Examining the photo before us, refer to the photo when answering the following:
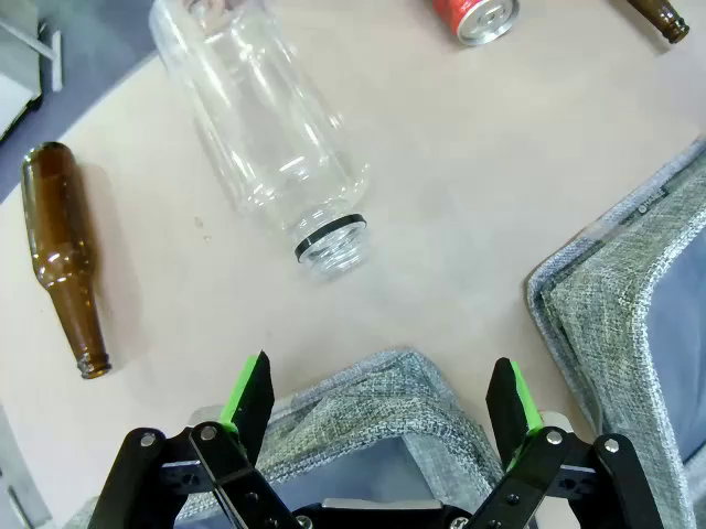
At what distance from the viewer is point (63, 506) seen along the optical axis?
0.27m

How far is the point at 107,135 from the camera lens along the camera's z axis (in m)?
0.29

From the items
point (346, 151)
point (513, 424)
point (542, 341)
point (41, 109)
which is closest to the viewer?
point (513, 424)

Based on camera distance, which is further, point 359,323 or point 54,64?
point 54,64

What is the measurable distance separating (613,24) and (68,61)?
1812 mm

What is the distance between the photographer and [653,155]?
0.724ft

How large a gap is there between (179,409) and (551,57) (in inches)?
14.50

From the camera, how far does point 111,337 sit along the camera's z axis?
26.8cm

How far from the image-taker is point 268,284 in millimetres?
252

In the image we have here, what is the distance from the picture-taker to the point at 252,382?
124 millimetres

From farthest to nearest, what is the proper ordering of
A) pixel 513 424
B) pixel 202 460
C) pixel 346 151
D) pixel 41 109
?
pixel 41 109 → pixel 346 151 → pixel 513 424 → pixel 202 460

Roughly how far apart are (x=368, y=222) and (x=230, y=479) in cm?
18.8

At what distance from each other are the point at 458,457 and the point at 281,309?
151 mm

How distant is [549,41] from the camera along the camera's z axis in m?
0.24

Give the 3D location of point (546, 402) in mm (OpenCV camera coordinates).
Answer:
(121, 83, 221)

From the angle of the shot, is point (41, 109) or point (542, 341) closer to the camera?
point (542, 341)

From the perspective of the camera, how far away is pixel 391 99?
251mm

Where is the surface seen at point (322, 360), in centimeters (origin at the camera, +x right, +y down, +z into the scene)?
(-1.9, 5.6, 24.3)

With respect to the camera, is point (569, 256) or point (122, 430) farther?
point (122, 430)

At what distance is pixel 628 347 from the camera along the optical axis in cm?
12.5

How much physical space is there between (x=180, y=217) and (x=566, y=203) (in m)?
0.26

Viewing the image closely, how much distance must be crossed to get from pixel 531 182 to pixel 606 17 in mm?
178

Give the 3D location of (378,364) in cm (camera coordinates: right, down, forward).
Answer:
(1.6, 5.6, 23.5)
